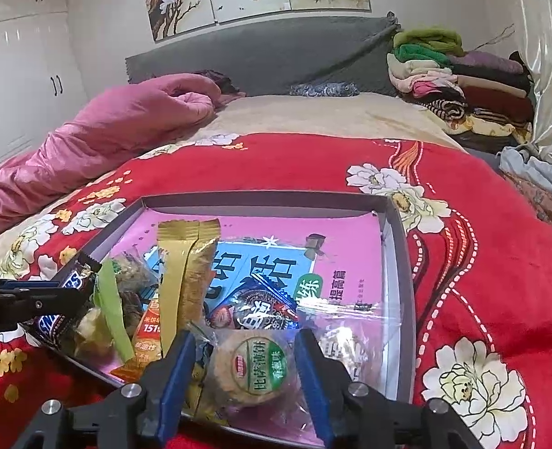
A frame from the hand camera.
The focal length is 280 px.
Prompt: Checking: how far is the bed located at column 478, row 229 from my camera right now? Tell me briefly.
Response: 234 millimeters.

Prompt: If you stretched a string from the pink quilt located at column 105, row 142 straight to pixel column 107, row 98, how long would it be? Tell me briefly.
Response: 152 millimeters

